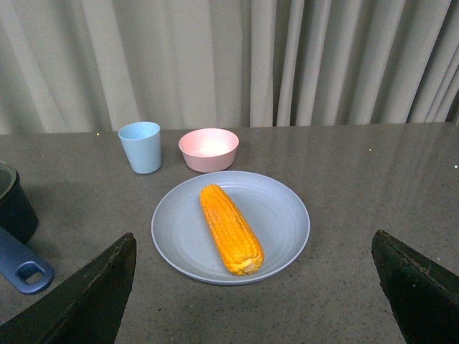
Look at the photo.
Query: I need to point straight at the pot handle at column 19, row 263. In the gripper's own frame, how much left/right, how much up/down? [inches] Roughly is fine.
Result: 8 in left, 5 in down
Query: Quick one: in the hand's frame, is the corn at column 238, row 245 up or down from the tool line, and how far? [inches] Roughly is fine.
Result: 7 in down
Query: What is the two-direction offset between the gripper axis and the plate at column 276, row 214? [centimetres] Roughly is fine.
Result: 6 cm right, 21 cm down
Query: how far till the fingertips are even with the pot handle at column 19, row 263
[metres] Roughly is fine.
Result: 0.11 m
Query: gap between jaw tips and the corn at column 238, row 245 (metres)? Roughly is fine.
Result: 0.26 m
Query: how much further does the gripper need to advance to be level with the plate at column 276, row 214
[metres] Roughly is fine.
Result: 0.28 m
